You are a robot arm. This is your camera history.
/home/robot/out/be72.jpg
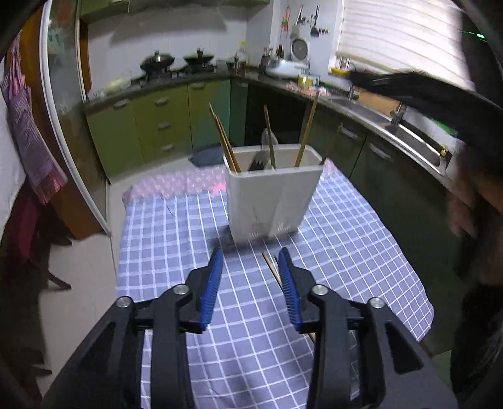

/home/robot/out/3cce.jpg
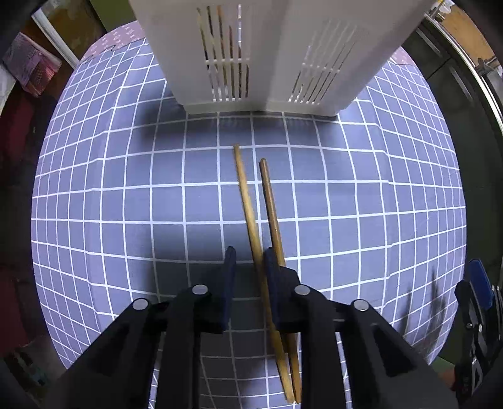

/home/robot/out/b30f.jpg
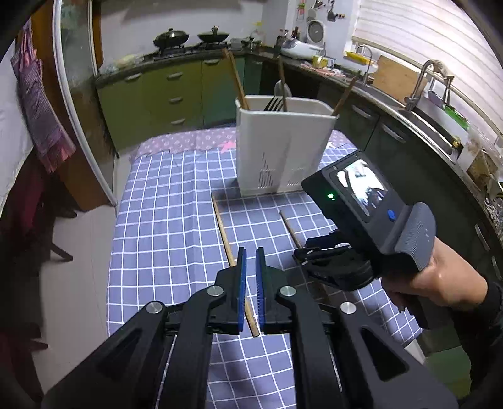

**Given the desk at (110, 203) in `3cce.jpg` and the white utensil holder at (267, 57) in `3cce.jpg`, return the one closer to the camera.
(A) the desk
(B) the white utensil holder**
B

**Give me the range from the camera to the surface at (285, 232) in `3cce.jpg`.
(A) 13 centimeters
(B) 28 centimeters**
A

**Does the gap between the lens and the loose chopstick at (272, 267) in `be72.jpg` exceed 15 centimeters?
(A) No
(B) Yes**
B

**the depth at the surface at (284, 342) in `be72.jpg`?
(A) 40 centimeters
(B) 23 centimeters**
B

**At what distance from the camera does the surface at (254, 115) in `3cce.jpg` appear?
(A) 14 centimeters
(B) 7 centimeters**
A

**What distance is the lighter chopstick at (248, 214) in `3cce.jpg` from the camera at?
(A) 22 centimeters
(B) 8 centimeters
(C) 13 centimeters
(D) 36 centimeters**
C

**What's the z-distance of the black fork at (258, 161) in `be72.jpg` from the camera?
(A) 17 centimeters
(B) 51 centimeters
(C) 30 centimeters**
C

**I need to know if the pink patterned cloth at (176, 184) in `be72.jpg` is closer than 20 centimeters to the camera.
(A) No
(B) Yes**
A

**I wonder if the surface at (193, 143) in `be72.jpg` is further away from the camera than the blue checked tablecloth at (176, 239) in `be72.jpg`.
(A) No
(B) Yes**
B

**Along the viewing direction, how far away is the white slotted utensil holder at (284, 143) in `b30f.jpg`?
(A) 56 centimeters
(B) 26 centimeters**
B

